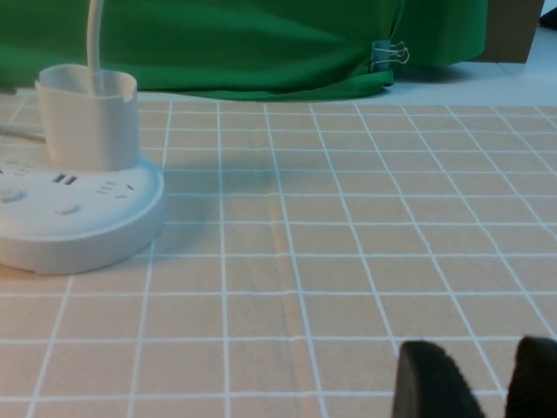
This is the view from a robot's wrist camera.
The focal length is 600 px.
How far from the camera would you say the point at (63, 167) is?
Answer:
approx. 0.417 meters
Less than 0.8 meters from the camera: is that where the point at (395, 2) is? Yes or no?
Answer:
yes
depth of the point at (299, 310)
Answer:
approx. 0.357 meters
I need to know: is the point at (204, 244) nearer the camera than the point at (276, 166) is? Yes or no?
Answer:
yes
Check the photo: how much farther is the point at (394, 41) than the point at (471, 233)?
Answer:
approx. 0.201 meters
